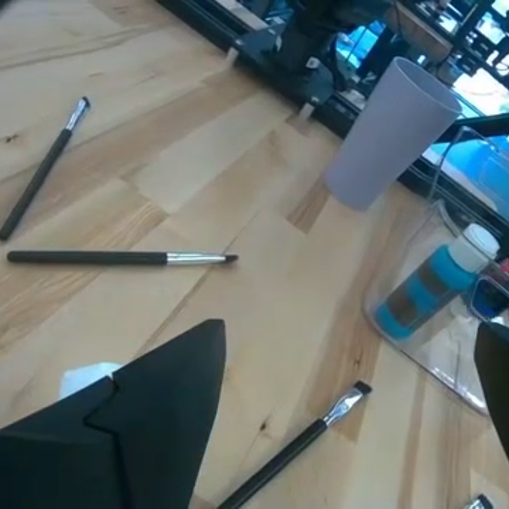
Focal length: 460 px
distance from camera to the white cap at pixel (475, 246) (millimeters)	299
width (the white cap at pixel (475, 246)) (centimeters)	3
